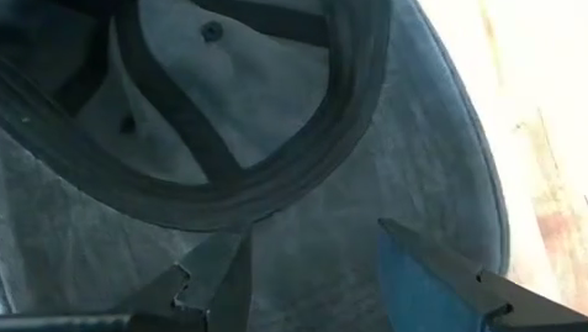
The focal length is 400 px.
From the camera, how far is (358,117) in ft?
0.48

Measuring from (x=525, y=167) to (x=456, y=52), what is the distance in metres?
0.06

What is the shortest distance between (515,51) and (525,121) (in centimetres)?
3.1

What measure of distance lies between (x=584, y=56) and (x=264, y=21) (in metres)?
0.13

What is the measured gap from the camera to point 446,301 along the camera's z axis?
0.232 ft

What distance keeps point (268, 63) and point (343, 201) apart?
0.06 metres

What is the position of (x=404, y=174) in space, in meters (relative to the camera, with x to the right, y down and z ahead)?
(0.039, 0.003, 0.141)

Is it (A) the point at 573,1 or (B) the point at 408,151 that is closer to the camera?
(B) the point at 408,151

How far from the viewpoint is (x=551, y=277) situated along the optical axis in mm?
141

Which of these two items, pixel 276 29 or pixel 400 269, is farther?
pixel 276 29

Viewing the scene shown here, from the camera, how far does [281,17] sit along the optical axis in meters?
0.16

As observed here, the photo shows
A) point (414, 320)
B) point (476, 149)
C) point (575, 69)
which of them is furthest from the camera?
point (575, 69)

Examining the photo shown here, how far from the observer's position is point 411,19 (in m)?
0.14

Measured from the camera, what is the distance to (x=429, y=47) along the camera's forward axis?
0.463 feet

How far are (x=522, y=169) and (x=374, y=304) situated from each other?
0.08 metres

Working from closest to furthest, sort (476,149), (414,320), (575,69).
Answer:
(414,320)
(476,149)
(575,69)

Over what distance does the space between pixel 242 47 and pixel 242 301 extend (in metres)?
0.11

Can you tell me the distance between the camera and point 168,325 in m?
0.05

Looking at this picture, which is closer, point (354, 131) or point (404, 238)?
point (404, 238)

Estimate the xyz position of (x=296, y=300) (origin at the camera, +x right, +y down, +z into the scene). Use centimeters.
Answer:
(0.1, 4.6, 13.7)

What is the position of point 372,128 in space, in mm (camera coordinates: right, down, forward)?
(28, -13, 144)

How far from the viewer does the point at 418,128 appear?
5.57 inches

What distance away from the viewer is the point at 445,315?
0.234 ft
